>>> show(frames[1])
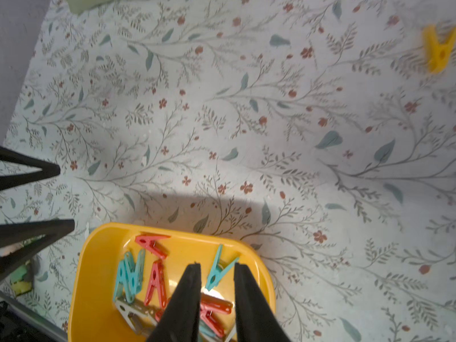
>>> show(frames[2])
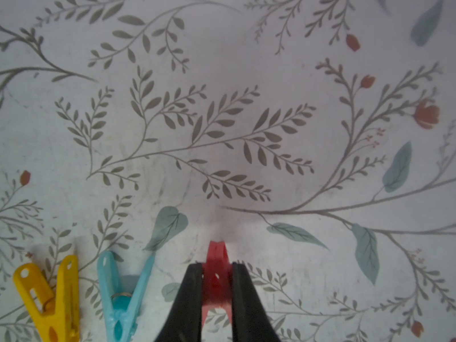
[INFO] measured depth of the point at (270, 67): 0.115 m
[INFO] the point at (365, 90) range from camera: 0.121 m
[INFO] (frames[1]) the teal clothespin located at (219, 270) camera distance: 0.256 m
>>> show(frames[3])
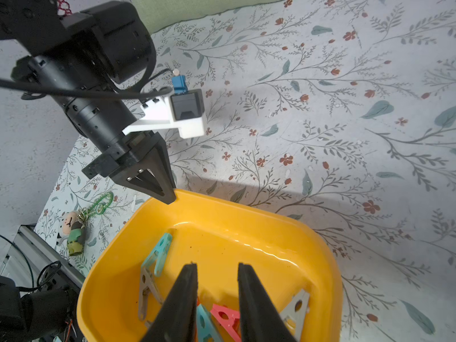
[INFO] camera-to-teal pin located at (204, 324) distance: 0.229 m
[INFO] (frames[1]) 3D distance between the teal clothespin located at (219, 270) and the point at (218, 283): 0.019 m
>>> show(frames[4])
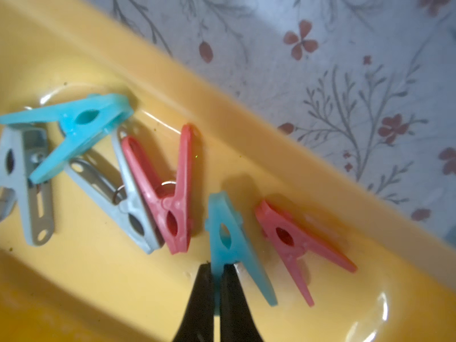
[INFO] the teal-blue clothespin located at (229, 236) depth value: 0.087 m
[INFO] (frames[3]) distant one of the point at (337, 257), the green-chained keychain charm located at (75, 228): the green-chained keychain charm located at (75, 228)
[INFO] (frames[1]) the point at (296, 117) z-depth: 0.275 m
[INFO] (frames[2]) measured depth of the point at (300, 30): 0.114 m
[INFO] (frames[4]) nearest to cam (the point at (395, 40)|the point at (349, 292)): the point at (395, 40)
